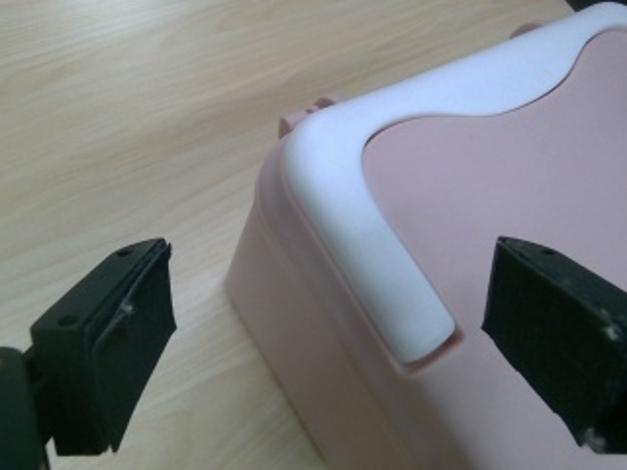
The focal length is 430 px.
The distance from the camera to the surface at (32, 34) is 27.8 centimetres.
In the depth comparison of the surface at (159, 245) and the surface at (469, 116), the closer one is the surface at (159, 245).
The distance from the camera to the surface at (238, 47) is 32.9 centimetres.
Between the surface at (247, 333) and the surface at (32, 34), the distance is 25.1 centimetres.
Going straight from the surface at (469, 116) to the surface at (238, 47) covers 23.7 centimetres.
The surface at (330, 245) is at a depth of 11.9 centimetres.
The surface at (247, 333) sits 25.3 centimetres from the camera.
